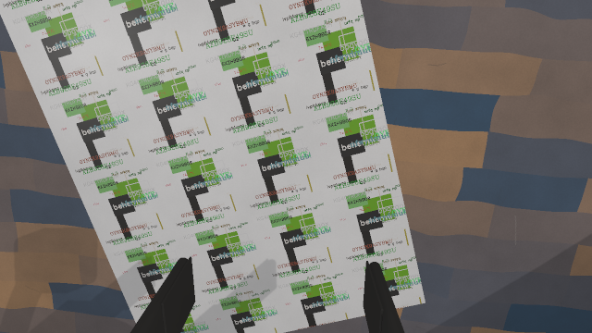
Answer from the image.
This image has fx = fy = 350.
**Question:** How far away does the surface at column 527, row 95 sit from the point where this was shot?
Options: 0.209 metres | 0.089 metres | 0.136 metres
**Answer:** 0.209 metres

**Question:** How far away does the surface at column 482, row 95 sit from the point where this was shot?
Options: 0.210 metres | 0.131 metres
**Answer:** 0.210 metres

**Question:** How far away does the surface at column 226, row 171 sit from the point where this was shot?
Options: 0.228 metres | 0.394 metres | 0.683 metres
**Answer:** 0.228 metres

**Question:** How far away does the surface at column 273, row 289 sit from the point where this was shot?
Options: 0.247 metres | 0.123 metres
**Answer:** 0.247 metres

**Question:** How far away does the surface at column 586, row 309 sit from the point where this was shot?
Options: 0.171 metres | 0.121 metres | 0.340 metres | 0.241 metres
**Answer:** 0.241 metres

